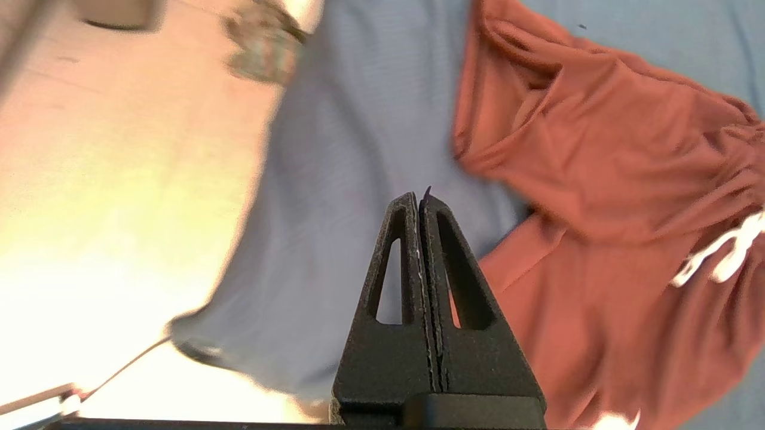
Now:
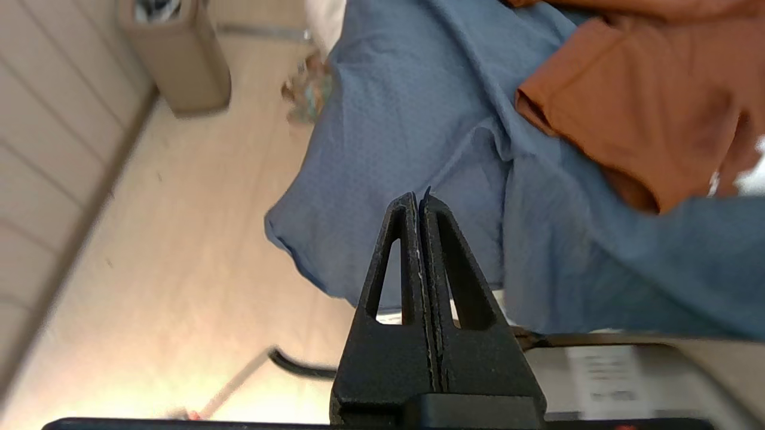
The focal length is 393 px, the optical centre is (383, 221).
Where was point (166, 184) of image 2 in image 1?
[67, 118]
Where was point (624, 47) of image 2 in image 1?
[538, 262]
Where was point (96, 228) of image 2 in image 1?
out of view
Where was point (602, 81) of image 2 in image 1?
[506, 297]
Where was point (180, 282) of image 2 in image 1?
[80, 242]
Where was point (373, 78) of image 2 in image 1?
[301, 232]
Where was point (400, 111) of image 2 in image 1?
[319, 282]
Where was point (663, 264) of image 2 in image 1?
out of view
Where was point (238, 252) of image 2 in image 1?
[150, 219]
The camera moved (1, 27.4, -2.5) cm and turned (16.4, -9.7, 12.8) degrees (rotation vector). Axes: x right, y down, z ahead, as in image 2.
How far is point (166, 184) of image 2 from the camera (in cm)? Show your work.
In image 1: (67, 118)
Lens distortion: small
With the camera's turn undone = (67, 118) rotated by (-16.4, 9.7, -12.8) degrees = (165, 294)
Disparity in y = 294 - 184 = 110 px
Pixels from centre = 294 - 221 = 73 px
Depth = (focal length * move down - pixels from centre * move ahead) / disparity = (393 * 27.4 - 73 * (-2.5)) / 110 = (10768.2 - (-182.5)) / 110 = 10950.7 / 110 = 99.6 cm
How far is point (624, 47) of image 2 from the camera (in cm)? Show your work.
In image 1: (538, 262)
Lens distortion: small
With the camera's turn undone = (538, 262) rotated by (-16.4, 9.7, -12.8) degrees = (655, 341)
Disparity in y = 341 - 47 = 294 px
Pixels from centre = 341 - 221 = 120 px
Depth = (focal length * move down - pixels from centre * move ahead) / disparity = (393 * 27.4 - 120 * (-2.5)) / 294 = (10768.2 - (-300)) / 294 = 11068.2 / 294 = 37.6 cm
